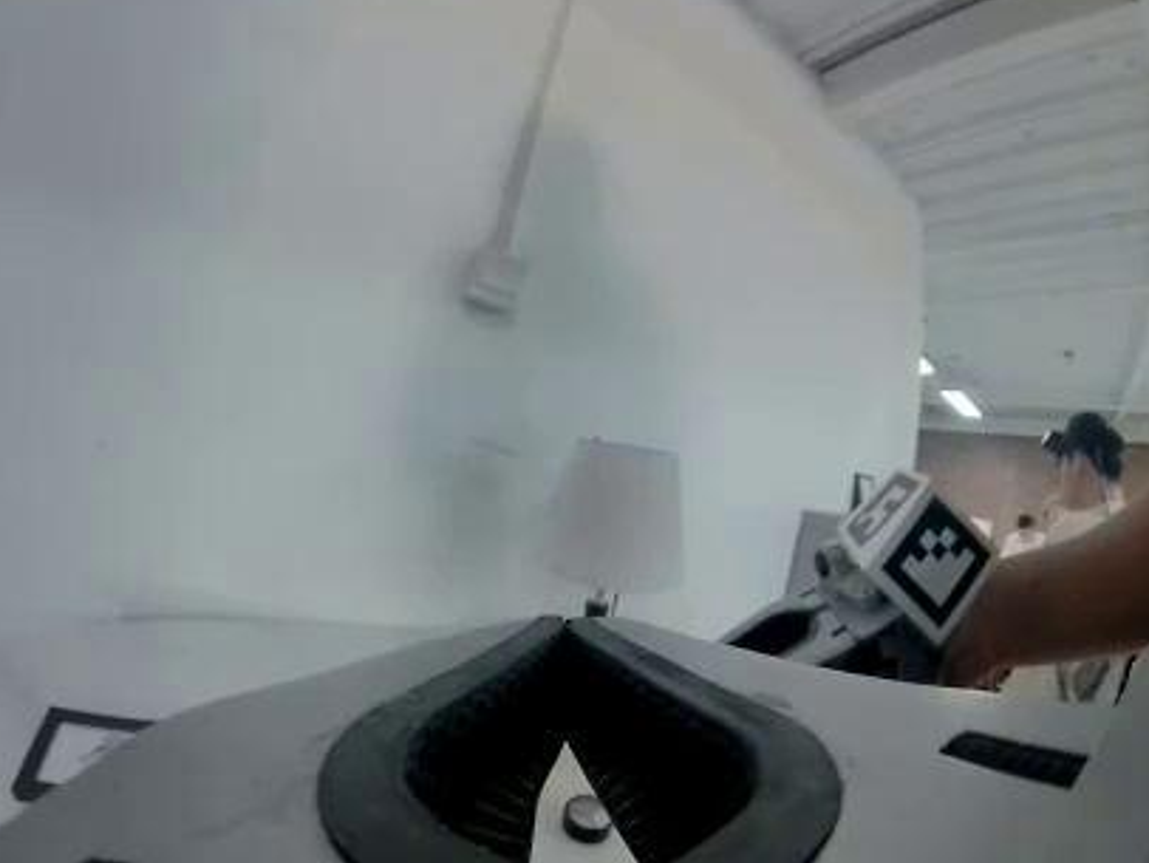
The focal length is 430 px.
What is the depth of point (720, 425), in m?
0.945
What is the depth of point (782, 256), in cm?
105.4
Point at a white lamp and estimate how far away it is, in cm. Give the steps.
Pixel: (615, 510)
Endpoints: (547, 526), (680, 526)
Size in the image = 680 − 547 = 133 px
Actual size ≈ 16.8 cm
Depth = focal length × actual size / size in the image = 430 × 16.8 / 133 = 54.3 cm
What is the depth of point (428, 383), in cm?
64.9
